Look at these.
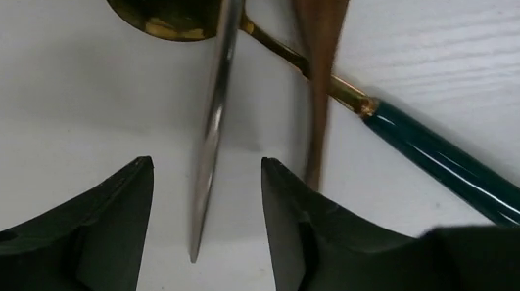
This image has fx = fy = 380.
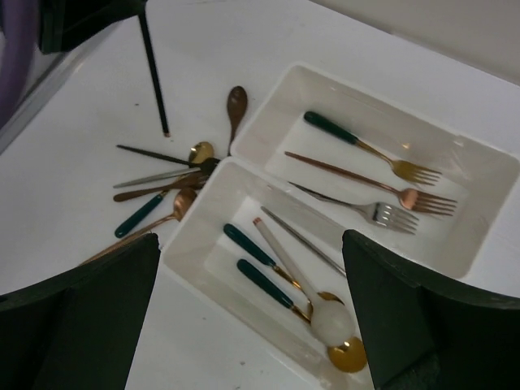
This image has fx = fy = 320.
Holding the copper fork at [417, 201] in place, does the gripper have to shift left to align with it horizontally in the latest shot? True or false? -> false
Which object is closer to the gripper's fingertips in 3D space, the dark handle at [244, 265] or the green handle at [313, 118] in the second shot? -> dark handle
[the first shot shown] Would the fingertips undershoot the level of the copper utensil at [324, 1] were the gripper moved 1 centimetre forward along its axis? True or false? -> true
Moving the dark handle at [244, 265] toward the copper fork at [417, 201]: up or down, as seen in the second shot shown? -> up
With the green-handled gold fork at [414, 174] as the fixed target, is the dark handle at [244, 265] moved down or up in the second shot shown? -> up
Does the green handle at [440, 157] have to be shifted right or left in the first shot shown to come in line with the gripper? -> left
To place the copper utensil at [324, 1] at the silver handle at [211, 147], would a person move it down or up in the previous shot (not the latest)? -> down
